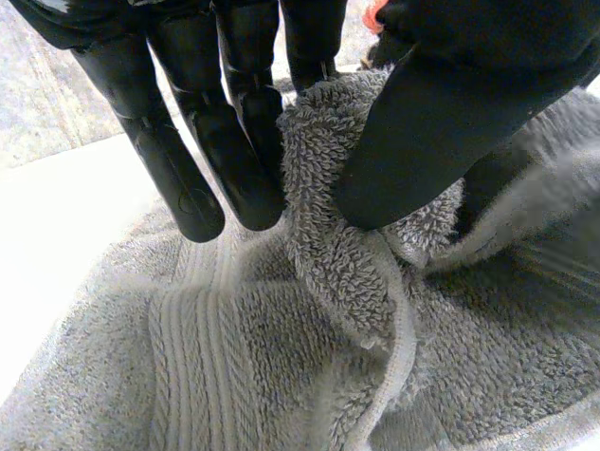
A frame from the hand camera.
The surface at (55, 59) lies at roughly 56 cm from the camera.
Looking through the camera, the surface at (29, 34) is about 54 cm away.
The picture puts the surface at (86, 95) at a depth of 60 cm.
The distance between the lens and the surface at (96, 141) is 63 cm.
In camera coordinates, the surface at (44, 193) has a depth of 41 cm.
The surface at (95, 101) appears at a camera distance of 61 cm.
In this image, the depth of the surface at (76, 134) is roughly 61 cm.
